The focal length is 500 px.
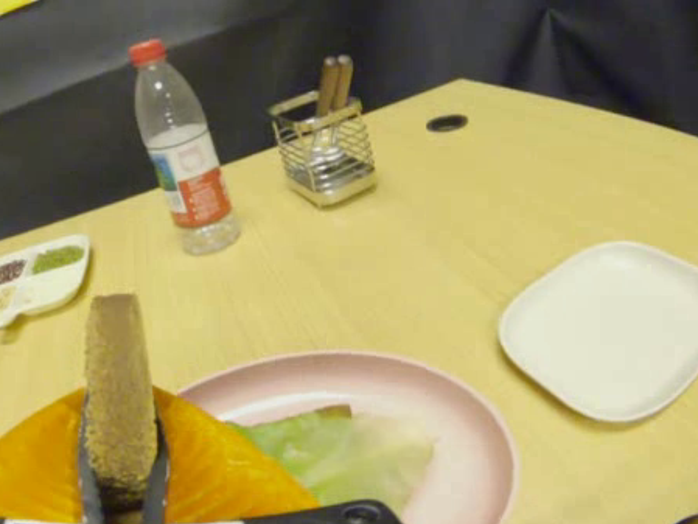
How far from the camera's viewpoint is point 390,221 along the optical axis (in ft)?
1.544

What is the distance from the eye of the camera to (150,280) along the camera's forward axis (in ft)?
1.491

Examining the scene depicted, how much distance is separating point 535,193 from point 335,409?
12.14 inches

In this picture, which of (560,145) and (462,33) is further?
(462,33)

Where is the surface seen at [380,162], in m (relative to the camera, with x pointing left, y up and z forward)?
(-0.041, 0.134, 0.604)

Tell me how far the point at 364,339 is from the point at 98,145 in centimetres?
62.3

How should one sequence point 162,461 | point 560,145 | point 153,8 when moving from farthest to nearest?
1. point 153,8
2. point 560,145
3. point 162,461

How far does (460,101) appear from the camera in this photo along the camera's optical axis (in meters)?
0.743

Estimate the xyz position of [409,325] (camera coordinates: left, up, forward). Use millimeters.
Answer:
(-44, -50, 338)

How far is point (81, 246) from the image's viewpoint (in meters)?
0.519

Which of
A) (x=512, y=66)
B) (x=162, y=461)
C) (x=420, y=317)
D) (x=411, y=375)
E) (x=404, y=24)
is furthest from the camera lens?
(x=512, y=66)

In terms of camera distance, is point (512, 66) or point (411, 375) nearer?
point (411, 375)

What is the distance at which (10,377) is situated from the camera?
1.096 ft

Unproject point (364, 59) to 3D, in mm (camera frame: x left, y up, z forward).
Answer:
(-50, 411, 858)

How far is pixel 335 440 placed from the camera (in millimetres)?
226

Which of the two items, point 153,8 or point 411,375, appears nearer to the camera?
point 411,375

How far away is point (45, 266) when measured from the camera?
48.4 centimetres

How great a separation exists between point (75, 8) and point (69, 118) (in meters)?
0.214

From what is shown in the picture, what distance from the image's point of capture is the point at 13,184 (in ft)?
2.207

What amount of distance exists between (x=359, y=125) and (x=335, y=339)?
281 millimetres

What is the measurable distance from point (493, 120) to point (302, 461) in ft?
1.850

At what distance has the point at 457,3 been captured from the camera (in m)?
0.862

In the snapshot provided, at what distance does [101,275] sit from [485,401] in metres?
0.409
